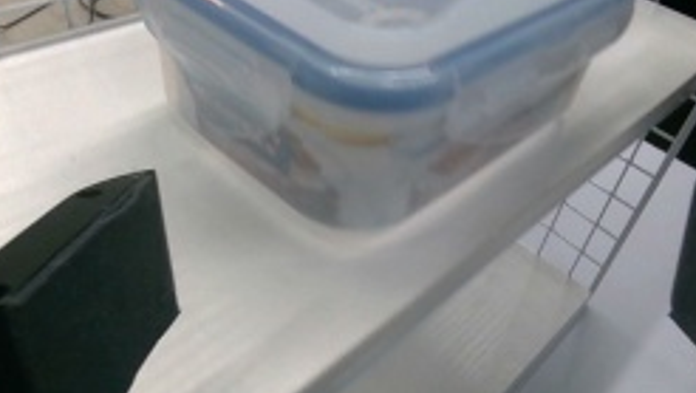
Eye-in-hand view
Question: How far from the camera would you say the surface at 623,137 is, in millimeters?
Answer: 204

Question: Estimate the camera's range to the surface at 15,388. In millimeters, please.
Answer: 67

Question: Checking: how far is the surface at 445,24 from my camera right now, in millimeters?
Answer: 146

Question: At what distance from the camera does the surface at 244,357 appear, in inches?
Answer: 5

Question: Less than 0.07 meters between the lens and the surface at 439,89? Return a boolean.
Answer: false

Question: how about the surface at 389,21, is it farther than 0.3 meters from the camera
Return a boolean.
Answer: false

